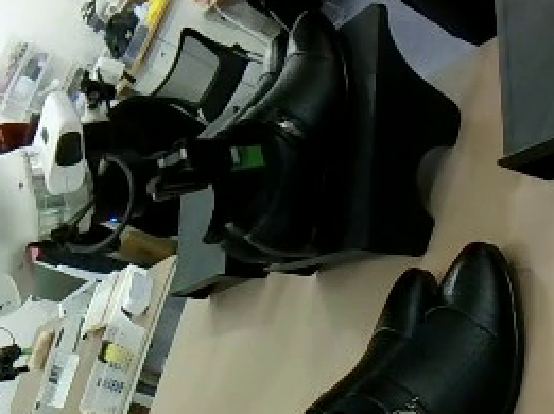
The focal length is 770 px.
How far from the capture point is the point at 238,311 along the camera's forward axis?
1073 millimetres

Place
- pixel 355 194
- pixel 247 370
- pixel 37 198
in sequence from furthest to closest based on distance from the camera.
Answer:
pixel 247 370
pixel 355 194
pixel 37 198

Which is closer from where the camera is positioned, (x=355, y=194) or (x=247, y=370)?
(x=355, y=194)

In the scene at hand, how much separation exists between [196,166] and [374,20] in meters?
0.22

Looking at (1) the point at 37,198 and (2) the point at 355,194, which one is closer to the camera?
(1) the point at 37,198

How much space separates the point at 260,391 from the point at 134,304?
4.971 ft

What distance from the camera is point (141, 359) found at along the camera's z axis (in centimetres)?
215.8

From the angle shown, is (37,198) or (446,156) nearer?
(37,198)

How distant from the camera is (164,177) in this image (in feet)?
2.34

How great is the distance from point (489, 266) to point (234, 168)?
0.28m

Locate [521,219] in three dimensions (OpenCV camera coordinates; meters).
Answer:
(0.191, 0.007, 0.583)

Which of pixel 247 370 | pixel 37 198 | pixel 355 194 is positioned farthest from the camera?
pixel 247 370

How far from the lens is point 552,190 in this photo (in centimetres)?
56.3

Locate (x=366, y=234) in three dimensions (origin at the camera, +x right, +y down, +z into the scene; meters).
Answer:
(0.079, 0.024, 0.679)

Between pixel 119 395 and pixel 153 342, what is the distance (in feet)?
0.66

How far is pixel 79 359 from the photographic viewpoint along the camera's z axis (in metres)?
2.65

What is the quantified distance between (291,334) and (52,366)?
259.2cm

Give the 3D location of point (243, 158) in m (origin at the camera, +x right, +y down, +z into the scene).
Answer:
(-0.032, -0.047, 0.734)

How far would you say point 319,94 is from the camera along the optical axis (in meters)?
0.75

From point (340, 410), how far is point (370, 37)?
1.259ft

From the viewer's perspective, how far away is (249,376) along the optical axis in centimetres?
94.4

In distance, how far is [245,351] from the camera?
3.247 feet

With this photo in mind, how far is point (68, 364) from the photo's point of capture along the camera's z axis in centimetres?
290.7
